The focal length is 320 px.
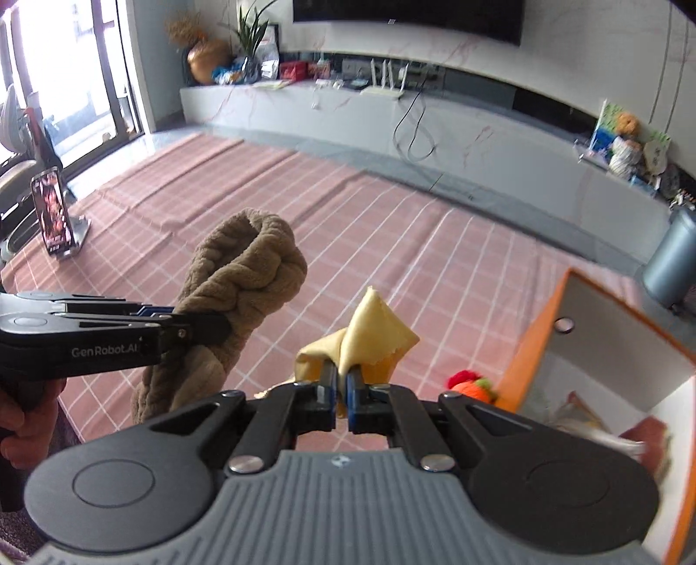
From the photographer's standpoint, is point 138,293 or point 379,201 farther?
point 379,201

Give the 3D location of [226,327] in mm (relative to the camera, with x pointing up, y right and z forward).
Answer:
(-20, -67, 179)

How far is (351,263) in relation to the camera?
422mm

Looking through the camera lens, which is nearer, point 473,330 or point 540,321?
point 540,321

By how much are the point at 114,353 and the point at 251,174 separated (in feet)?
1.84

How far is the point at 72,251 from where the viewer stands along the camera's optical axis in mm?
442

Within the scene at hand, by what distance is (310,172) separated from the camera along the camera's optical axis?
592mm

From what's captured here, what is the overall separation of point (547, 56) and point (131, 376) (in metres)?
1.74

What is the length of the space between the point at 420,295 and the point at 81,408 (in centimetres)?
43.1

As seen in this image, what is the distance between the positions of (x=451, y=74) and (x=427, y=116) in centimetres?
33.4

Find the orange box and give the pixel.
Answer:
[535, 330]

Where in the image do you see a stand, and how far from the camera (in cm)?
[79, 233], 47.5 cm

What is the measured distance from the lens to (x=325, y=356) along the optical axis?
14.1cm

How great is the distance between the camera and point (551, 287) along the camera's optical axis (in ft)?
1.29

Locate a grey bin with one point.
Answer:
(674, 260)

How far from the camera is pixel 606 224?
1.08 m

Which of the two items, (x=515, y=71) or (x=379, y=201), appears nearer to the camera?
(x=379, y=201)

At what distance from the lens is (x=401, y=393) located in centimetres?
9.6

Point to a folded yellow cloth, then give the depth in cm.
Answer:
(373, 334), 13.8 cm

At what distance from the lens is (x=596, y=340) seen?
10.51 inches

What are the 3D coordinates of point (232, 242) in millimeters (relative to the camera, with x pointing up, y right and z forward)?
(38, -82, 230)
